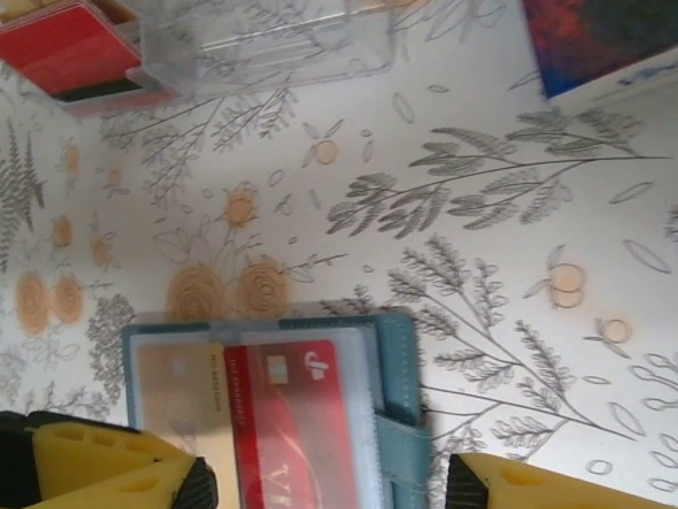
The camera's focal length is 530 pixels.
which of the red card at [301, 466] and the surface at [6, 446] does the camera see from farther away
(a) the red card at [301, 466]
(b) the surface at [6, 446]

(a)

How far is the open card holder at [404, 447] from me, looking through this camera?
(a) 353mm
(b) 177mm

(b)

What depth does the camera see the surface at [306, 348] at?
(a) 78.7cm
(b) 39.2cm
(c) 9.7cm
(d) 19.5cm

(d)

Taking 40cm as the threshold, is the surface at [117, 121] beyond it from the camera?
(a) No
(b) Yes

(a)

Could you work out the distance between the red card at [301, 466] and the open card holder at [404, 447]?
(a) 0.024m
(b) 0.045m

(b)

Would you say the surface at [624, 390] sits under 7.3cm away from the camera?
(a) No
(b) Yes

(a)

